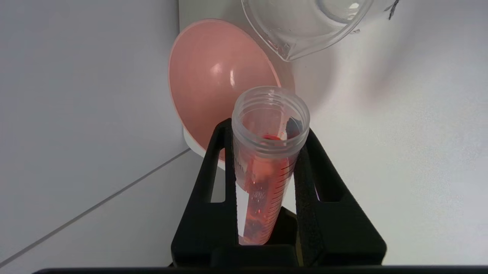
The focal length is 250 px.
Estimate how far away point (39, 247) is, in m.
0.30
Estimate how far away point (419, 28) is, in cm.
19.1
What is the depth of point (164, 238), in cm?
56.2
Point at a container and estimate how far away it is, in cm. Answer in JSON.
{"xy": [268, 161], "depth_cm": 10.3}
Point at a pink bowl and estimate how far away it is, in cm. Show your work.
Location: (221, 66)
Edges: (175, 106), (252, 40)
Apparent size = sqrt((252 - 175)**2 + (106 - 40)**2) = 101 px
Actual size ~ 11.8 cm
Distance = focal length * actual size / apparent size = 250 * 11.8 / 101 = 29.2 cm
